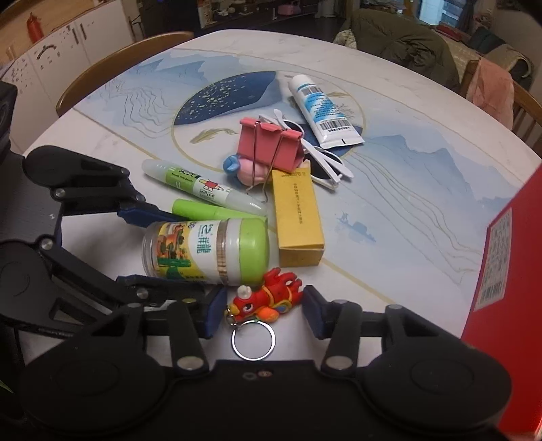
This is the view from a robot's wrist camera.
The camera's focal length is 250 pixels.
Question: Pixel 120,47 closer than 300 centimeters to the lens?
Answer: yes

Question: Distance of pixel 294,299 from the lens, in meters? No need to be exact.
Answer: 0.17 meters

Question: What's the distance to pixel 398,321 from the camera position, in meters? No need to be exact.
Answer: 0.07 meters

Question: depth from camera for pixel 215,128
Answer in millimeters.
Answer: 287 millimeters

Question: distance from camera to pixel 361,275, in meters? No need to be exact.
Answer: 0.19 meters

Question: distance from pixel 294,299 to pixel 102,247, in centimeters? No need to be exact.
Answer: 19 centimeters

